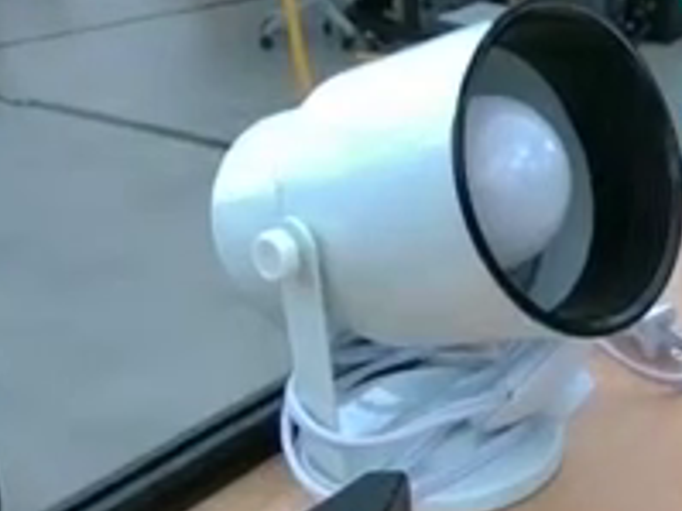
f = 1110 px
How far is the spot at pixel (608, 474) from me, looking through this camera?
It's 42.8 centimeters away.
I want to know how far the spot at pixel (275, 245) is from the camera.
The spot at pixel (275, 245) sits about 37.2 centimeters away.
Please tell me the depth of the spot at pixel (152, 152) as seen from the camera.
That's 372.3 centimeters.
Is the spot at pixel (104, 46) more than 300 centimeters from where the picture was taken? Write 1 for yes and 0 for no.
1
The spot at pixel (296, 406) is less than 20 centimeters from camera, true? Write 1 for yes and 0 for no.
0
